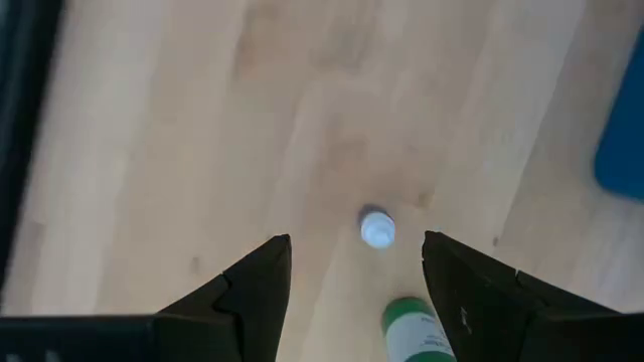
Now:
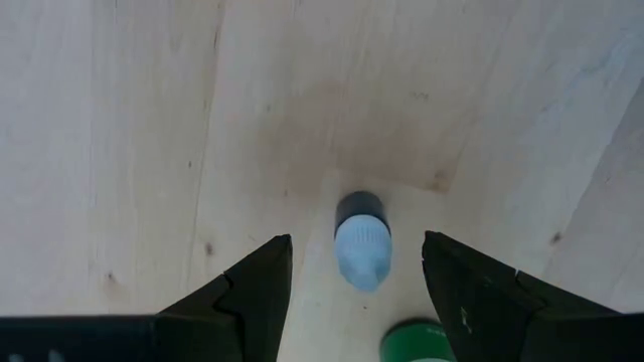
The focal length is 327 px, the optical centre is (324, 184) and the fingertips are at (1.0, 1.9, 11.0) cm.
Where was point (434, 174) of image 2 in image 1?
[418, 195]
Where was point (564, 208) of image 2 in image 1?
[498, 219]
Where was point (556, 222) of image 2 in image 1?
[495, 228]
